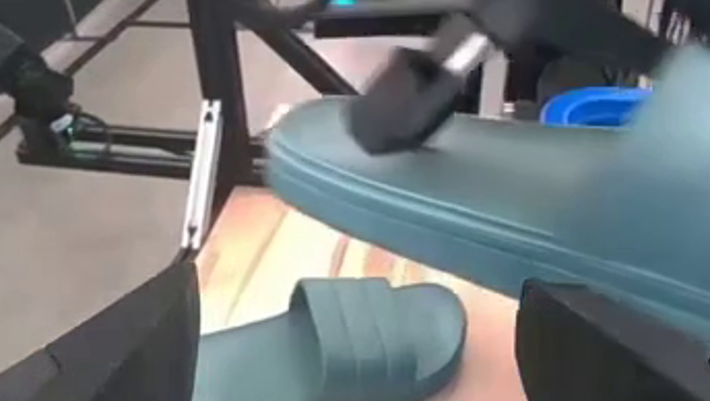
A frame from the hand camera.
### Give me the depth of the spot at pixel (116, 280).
1830 mm.

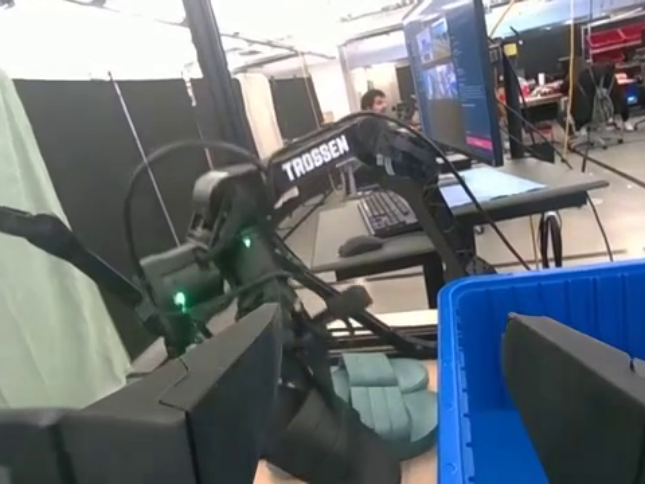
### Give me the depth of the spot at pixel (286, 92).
4990 mm.

